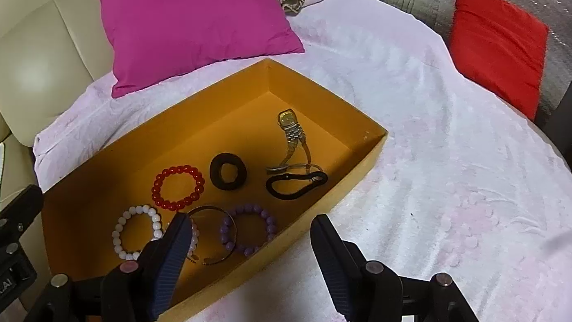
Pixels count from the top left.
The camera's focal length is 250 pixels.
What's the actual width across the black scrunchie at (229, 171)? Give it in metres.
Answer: 0.043 m
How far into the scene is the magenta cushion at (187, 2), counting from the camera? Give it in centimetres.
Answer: 39.3 cm
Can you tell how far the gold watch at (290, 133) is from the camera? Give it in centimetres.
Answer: 31.5 cm
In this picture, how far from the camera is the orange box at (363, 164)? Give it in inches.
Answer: 8.9 in
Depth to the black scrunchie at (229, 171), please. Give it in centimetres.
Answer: 28.7 cm
